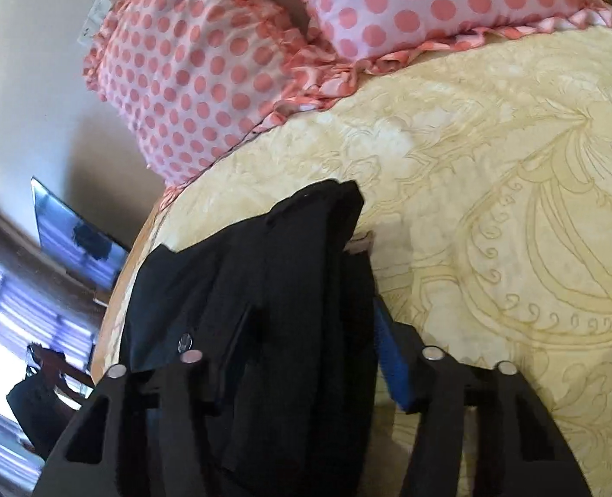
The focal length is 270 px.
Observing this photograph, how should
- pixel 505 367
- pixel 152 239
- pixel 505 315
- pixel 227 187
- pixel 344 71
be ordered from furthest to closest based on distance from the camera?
1. pixel 152 239
2. pixel 227 187
3. pixel 344 71
4. pixel 505 315
5. pixel 505 367

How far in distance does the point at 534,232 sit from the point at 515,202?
2.0 centimetres

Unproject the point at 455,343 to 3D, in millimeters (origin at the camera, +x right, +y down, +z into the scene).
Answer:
(62, 41, 94)

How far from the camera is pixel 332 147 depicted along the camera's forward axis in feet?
0.747

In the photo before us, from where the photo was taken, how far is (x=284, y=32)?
29.7 cm

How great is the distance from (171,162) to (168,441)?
53.5 cm

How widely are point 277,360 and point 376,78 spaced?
11.50 inches

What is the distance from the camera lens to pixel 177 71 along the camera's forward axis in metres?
0.324

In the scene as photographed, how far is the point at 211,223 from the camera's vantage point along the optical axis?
12.34 inches

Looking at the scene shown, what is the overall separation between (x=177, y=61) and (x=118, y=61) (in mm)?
177

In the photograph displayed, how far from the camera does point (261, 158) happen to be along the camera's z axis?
31.8cm

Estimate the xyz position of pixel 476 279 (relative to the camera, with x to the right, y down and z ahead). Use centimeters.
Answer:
(7.6, 1.5, 10.1)

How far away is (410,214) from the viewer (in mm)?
141

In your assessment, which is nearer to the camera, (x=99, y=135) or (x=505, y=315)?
(x=505, y=315)

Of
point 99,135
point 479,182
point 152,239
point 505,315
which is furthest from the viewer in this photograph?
point 99,135

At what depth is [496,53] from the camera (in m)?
0.149

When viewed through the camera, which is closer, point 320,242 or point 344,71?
point 320,242

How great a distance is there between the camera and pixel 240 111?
13.99 inches

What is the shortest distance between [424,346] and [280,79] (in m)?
0.363

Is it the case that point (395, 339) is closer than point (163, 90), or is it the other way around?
point (395, 339)

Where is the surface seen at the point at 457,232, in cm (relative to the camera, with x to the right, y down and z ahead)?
(7.6, -0.7, 11.8)

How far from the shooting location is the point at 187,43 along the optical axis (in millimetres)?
289

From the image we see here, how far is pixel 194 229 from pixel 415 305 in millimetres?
309
